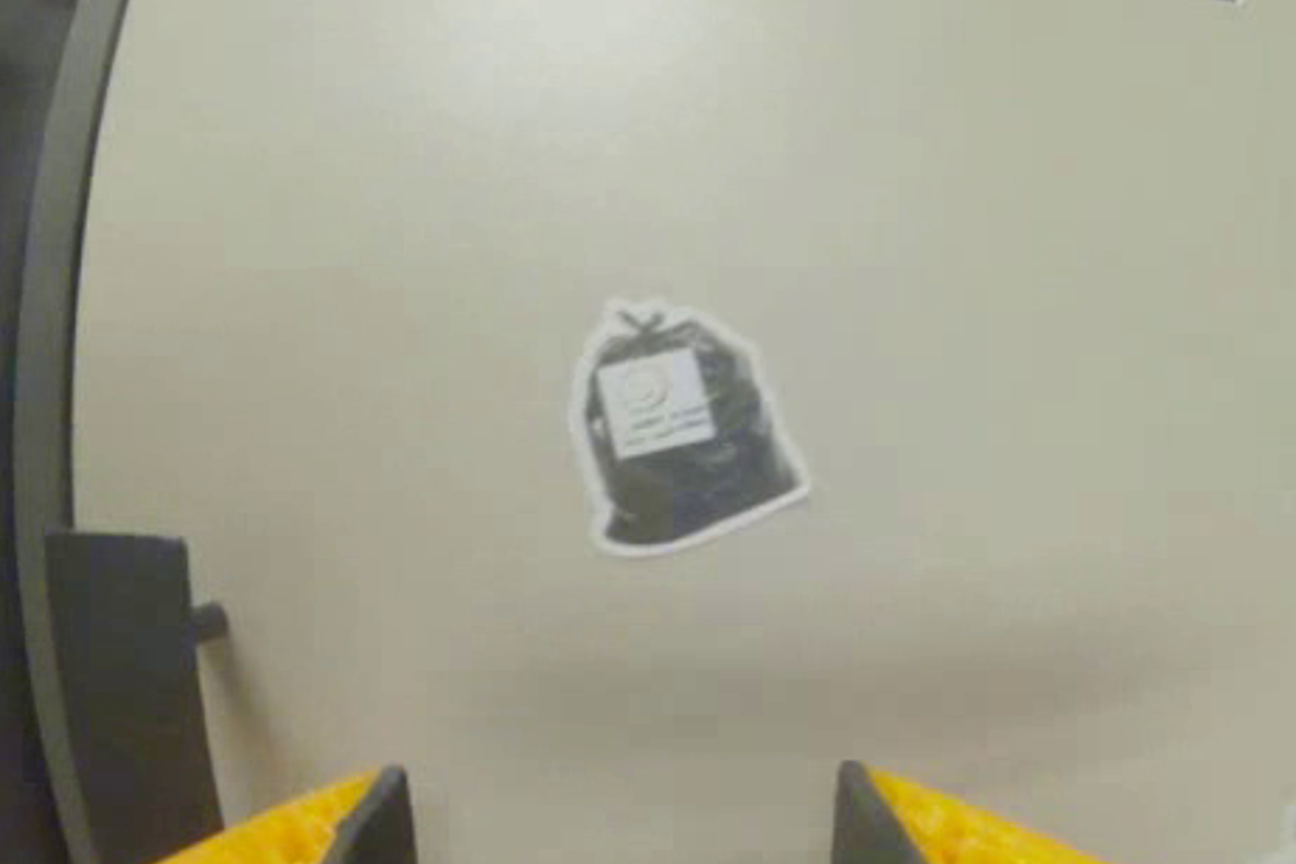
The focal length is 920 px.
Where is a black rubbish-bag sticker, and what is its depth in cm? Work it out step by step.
Pixel: (671, 416)
Opposite edges: (582, 450), (763, 381)
Size in the image = √((763 − 582)² + (450 − 381)²) = 194 px
True size ≈ 4.3 cm
Distance from the camera = focal length × true size ÷ size in the image = 920 × 4.3 ÷ 194 = 20.4 cm
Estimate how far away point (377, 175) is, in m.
0.22
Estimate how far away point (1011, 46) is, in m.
0.19
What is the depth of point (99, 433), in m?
0.23
